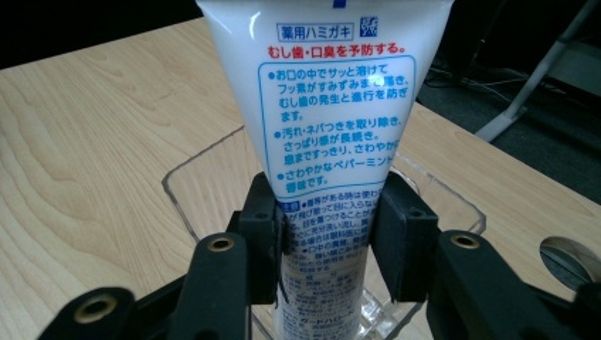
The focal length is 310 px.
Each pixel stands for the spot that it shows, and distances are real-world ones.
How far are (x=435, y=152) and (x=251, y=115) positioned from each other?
11.31 inches

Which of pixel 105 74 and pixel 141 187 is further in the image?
pixel 105 74

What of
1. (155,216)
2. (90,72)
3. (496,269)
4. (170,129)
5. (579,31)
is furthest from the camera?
(579,31)

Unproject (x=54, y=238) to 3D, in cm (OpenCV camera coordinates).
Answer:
(-18.1, 5.1, 22.6)

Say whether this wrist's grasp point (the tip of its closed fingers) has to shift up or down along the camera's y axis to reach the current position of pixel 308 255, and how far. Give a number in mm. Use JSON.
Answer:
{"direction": "down", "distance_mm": 17}

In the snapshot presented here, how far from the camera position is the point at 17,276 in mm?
206

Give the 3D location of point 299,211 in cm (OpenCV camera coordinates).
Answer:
(0.0, 1.1, 8.0)

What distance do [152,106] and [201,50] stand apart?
0.13 meters

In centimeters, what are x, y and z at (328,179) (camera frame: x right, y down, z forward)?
(0.7, 0.2, 7.8)

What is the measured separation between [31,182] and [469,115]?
1.62 meters

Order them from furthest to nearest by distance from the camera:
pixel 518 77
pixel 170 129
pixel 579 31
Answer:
pixel 518 77, pixel 579 31, pixel 170 129

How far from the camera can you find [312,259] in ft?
0.28

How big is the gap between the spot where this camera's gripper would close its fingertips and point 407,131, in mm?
251

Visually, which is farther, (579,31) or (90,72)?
(579,31)

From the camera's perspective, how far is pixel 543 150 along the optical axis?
133.6 cm

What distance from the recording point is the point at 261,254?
0.07m

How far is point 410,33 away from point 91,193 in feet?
0.91

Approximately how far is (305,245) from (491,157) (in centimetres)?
30.5

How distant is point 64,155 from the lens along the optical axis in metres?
0.28

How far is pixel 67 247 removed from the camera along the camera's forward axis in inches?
8.74

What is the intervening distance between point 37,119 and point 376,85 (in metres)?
0.37

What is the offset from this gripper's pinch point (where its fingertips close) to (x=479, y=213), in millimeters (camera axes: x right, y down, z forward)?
(62, 11, 8)

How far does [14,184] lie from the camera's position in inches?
10.00

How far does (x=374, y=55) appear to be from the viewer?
0.07m

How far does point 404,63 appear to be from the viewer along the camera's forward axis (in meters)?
0.07

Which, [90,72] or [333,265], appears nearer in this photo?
[333,265]

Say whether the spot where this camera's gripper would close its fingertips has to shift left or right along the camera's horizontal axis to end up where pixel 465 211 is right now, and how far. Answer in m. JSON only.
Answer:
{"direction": "right", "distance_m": 0.059}
